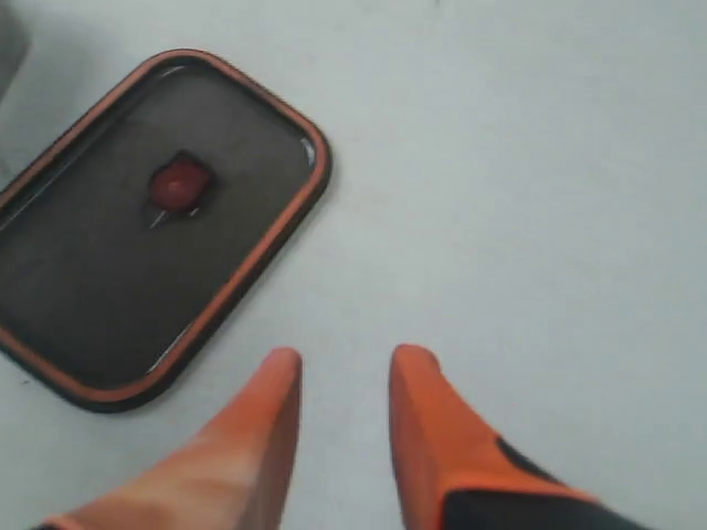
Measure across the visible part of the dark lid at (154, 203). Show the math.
Real size ~ 22.8 cm
Edges: (23, 367), (254, 80)
Size in the image = sqrt((254 - 23)**2 + (367 - 80)**2) = 368 px
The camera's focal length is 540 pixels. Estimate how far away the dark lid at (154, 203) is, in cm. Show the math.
Depth = focal length * real size / size in the image = 540 * 22.8 / 368 = 33.5 cm
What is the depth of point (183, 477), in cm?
6.9
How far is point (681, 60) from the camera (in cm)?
45.5
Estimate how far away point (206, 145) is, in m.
0.37
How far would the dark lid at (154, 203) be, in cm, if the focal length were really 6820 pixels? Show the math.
Depth = focal length * real size / size in the image = 6820 * 22.8 / 368 = 422.5 cm
